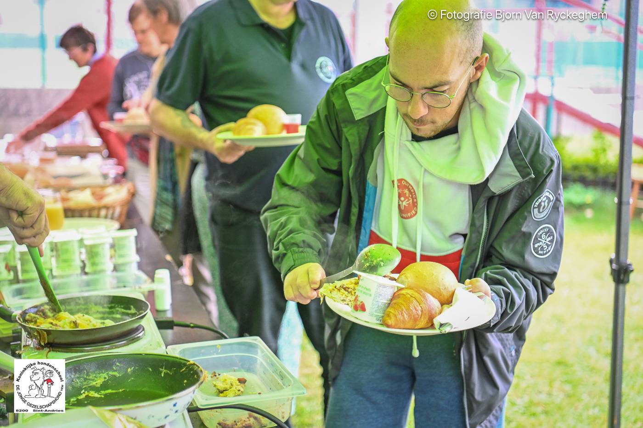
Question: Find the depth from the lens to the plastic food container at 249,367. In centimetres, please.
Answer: ~193.7 centimetres.

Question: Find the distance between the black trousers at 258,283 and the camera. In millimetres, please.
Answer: ~2968 millimetres.

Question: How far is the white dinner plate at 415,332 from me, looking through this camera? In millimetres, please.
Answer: ~1768 millimetres.

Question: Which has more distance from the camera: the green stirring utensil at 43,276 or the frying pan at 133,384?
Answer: The green stirring utensil.

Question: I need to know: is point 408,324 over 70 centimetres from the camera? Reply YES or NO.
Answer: YES.

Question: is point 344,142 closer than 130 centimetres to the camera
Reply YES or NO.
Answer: NO.

